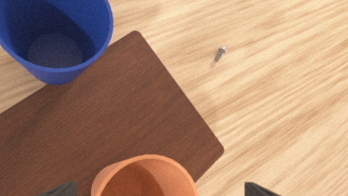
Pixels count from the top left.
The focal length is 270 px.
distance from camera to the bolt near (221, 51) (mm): 385
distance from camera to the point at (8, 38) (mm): 219
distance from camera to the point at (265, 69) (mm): 423
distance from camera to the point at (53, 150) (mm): 285
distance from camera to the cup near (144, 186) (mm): 305
